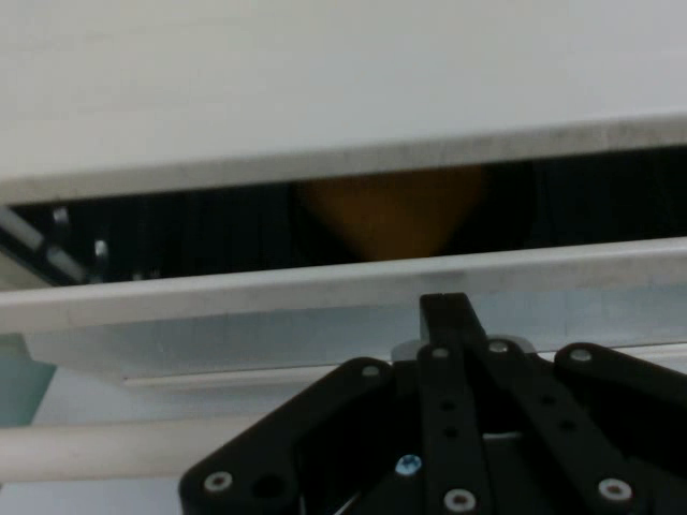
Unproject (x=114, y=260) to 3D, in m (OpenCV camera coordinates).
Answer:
(-0.137, 0.002, 0.390)

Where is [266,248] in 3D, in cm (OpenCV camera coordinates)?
(-5.4, -0.6, 44.9)

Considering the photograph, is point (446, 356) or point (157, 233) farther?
point (157, 233)

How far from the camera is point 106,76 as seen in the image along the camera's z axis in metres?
0.211

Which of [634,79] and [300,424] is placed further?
[634,79]

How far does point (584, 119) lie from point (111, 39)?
0.500ft

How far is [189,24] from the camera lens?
0.216 m

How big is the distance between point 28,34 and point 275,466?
186 mm

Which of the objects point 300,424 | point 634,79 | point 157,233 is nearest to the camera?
point 300,424

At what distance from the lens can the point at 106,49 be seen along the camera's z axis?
0.216m

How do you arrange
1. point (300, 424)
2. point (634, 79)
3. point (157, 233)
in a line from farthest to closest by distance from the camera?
point (157, 233)
point (634, 79)
point (300, 424)

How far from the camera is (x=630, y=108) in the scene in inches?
7.16

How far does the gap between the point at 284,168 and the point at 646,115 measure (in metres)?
0.103

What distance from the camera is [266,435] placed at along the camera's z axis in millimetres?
120

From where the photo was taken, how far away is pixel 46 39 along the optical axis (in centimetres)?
22.2

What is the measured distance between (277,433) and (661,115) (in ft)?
0.449

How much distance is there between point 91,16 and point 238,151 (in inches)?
3.17

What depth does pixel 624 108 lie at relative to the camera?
0.598 feet

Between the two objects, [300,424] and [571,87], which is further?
[571,87]

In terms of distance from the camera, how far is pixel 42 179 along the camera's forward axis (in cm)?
20.0

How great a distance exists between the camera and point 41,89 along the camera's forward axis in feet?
0.698

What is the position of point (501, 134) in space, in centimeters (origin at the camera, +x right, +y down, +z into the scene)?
(4.5, -3.5, 18.5)

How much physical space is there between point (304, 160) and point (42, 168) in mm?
80
